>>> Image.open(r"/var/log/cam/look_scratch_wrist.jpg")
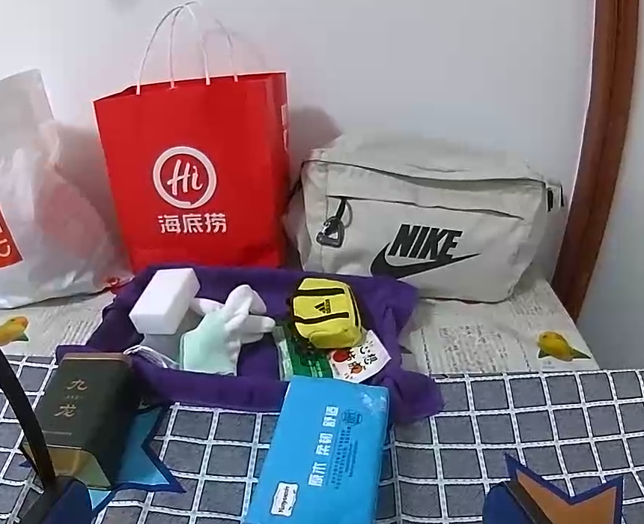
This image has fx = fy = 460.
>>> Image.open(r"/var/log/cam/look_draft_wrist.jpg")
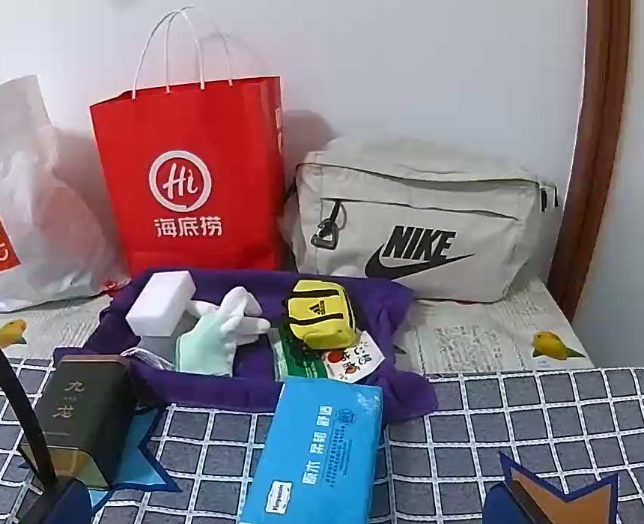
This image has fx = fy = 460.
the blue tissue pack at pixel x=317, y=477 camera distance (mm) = 303
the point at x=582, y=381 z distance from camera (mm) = 435
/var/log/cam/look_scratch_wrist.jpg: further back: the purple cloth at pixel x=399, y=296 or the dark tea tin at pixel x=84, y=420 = purple cloth
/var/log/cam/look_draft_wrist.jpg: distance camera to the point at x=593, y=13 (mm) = 565
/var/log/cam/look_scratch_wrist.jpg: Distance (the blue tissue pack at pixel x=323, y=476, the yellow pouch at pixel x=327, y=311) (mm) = 230
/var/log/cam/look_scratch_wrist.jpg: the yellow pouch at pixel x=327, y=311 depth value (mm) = 511
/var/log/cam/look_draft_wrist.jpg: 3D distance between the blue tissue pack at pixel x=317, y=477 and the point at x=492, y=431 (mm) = 202
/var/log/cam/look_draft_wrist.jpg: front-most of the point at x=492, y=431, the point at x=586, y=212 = point at x=492, y=431
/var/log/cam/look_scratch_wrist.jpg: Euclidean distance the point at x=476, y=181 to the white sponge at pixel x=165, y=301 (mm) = 415
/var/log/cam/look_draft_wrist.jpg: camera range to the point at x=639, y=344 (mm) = 573
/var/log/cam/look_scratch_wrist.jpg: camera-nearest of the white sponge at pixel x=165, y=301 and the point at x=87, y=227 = white sponge at pixel x=165, y=301
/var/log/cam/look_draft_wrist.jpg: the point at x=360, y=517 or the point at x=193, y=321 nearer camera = point at x=360, y=517
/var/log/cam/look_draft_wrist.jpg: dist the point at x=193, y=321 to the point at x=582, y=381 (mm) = 452
